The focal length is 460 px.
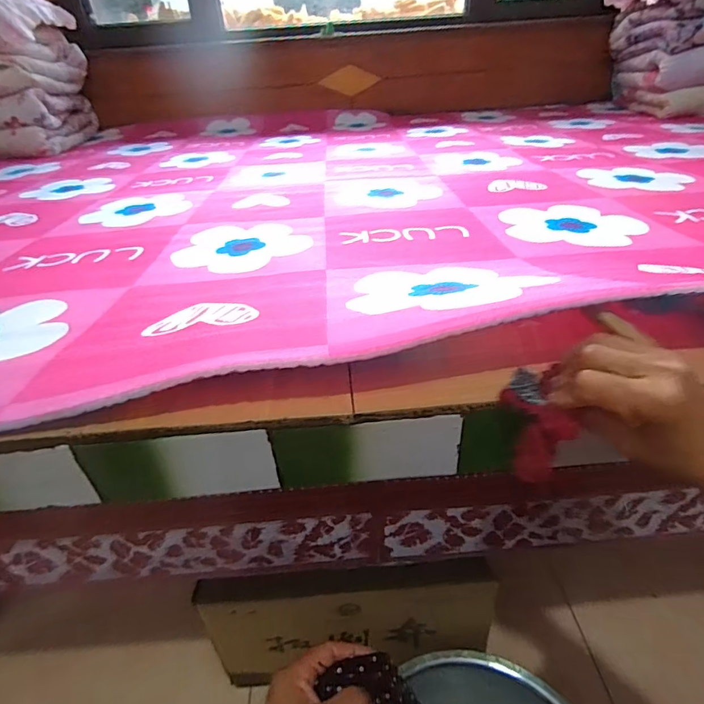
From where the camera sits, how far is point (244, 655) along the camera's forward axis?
71.0cm

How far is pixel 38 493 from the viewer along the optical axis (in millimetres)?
375

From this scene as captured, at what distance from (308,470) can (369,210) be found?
1.877 feet

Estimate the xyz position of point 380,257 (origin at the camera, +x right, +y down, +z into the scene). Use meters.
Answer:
(0.039, -0.130, 0.627)

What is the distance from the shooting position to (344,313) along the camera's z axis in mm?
423

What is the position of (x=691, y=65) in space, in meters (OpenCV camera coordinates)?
(1.147, -0.966, 1.526)

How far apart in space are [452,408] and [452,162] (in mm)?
968

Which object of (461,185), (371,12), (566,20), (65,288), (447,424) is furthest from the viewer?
(371,12)

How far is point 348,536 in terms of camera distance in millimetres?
480

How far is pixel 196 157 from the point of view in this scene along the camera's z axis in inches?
53.04

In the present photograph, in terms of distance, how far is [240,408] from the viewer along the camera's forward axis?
0.35m

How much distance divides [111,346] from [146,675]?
76.9cm

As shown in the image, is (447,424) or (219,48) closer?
(447,424)

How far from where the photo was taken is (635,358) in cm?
29.1

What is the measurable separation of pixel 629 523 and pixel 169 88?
2.07 meters

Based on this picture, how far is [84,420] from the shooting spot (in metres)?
0.34

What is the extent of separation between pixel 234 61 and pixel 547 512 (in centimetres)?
198.7

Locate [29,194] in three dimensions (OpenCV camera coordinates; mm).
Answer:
(-747, -366, 1063)

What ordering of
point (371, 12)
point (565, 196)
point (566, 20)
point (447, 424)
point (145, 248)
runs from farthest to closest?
point (371, 12) → point (566, 20) → point (565, 196) → point (145, 248) → point (447, 424)

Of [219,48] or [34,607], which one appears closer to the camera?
[34,607]

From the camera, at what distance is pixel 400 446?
1.219 ft

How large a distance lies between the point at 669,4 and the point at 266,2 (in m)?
1.65

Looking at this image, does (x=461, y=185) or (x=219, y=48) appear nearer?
(x=461, y=185)
